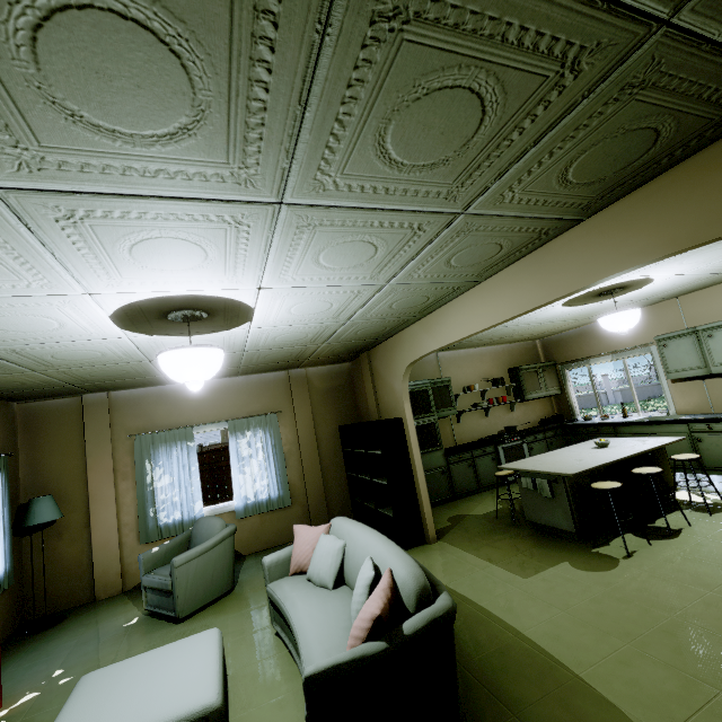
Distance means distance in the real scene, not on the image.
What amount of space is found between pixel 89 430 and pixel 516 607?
18.8 feet

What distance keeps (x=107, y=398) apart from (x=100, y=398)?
8 cm

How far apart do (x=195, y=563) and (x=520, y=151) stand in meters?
4.69

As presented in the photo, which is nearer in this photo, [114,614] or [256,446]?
[114,614]

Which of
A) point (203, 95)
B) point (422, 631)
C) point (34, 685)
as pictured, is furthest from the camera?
point (34, 685)

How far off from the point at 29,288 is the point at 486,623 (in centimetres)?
389

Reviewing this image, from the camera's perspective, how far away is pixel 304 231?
6.22 ft

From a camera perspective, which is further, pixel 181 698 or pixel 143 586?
pixel 143 586

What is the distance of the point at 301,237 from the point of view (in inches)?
76.7

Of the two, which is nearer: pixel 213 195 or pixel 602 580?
pixel 213 195

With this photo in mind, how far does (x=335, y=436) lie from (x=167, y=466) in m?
2.69

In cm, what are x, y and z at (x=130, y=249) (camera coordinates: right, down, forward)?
(-113, -55, 177)

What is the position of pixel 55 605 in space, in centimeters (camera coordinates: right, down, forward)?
(-400, 320, 473)

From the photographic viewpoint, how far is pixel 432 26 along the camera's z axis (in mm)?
974

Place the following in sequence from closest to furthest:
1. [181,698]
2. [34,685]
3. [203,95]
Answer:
[203,95] → [181,698] → [34,685]

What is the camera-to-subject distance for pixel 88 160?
1.21m

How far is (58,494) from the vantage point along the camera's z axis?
4.96 meters

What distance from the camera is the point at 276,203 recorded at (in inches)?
63.7

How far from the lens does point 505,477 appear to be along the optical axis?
511 centimetres

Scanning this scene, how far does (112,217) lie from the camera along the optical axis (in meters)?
1.51

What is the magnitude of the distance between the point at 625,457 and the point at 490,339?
10.7 feet

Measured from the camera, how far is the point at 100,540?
16.3ft

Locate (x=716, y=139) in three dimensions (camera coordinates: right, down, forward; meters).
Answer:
(1.71, -1.06, 1.73)
